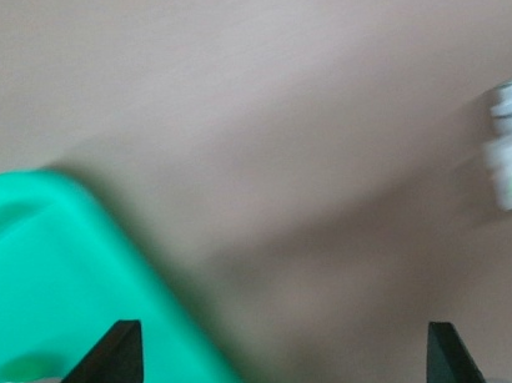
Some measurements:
what sideways move puts the gripper in line with the green tray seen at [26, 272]?
left 0.151 m
0.14 m forward along the gripper axis — would that still leave it short of the green tray?
no
